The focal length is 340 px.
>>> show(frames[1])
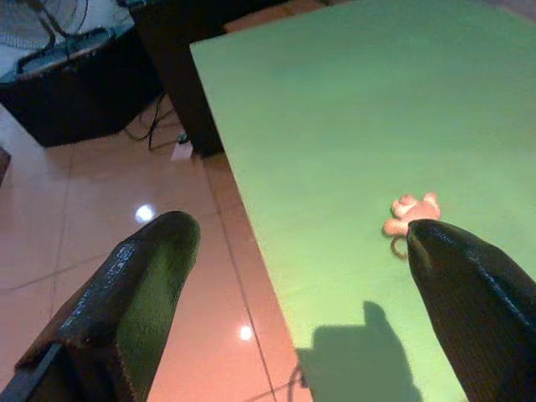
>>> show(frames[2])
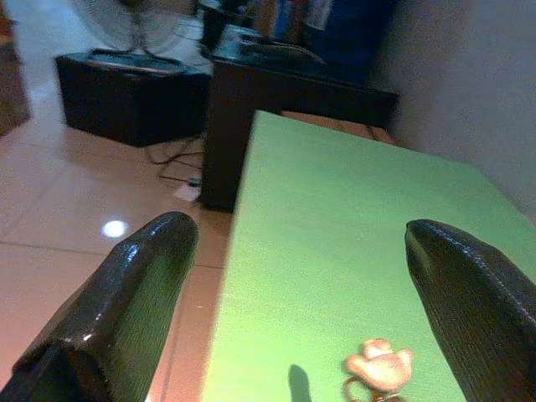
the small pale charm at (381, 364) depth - 24.5cm.
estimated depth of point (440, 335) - 8.5cm.
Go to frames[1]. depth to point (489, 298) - 6.5cm.
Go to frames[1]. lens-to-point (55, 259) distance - 97.1cm.
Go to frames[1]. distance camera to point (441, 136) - 34.5cm.
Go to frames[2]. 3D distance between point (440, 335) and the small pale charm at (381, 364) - 18.5cm.
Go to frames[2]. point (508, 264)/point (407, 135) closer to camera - Point (508, 264).
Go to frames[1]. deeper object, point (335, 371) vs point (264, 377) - Point (264, 377).
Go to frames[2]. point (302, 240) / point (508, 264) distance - 29.2cm.
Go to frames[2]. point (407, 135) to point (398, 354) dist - 73.3cm.
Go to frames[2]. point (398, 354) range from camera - 25.2cm.
